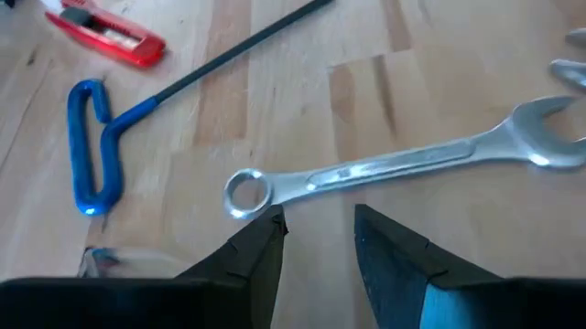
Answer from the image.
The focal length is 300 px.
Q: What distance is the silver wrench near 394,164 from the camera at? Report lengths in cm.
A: The distance between the lens and the silver wrench near 394,164 is 12.1cm.
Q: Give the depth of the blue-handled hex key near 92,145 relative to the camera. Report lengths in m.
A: The blue-handled hex key near 92,145 sits 0.178m from the camera.
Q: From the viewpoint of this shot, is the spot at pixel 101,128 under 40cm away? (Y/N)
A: Y
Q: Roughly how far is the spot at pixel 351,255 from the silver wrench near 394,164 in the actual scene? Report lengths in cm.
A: Straight-line distance, the spot at pixel 351,255 to the silver wrench near 394,164: 4.0cm.
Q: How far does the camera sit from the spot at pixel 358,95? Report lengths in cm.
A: The spot at pixel 358,95 appears at a camera distance of 14.1cm.
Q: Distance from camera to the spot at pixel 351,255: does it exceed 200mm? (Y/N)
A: N
